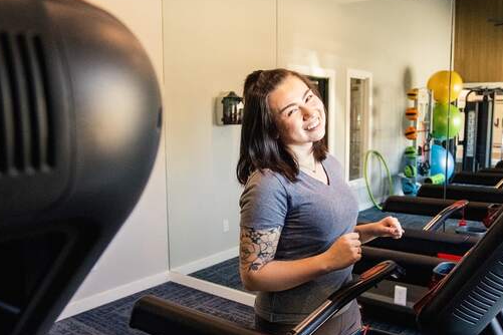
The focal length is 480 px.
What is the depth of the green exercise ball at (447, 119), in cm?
326.2
